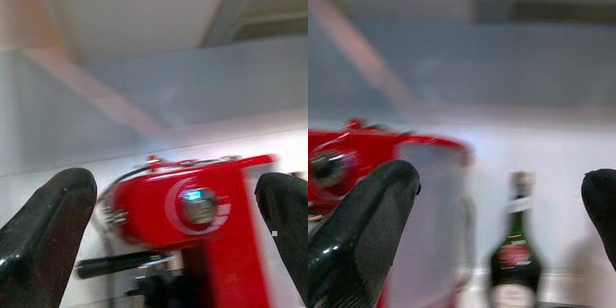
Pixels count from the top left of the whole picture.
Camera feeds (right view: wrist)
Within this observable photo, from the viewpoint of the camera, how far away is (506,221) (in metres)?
0.497

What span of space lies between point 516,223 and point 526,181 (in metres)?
0.071

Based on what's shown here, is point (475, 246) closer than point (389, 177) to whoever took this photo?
No

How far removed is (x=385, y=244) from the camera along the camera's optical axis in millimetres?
74

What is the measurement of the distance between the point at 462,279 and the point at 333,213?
1.565ft

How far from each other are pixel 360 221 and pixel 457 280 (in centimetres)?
36.9

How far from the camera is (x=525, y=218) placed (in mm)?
432

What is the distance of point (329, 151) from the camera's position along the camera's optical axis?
32.4cm

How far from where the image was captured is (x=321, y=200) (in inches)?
12.98

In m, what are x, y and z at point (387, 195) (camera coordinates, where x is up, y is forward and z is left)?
(-0.012, 0.075, 0.021)

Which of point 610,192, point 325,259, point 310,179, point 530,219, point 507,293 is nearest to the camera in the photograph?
point 325,259

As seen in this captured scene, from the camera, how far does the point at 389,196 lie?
7.6 centimetres

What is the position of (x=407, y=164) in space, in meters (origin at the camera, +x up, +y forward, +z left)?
(-0.004, 0.097, 0.020)

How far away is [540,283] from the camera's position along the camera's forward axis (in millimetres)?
400

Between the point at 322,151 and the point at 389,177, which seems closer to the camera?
the point at 389,177

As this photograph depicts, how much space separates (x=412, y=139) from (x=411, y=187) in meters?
0.238

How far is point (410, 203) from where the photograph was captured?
0.319ft

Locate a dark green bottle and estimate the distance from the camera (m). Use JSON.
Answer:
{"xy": [514, 257], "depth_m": 0.402}
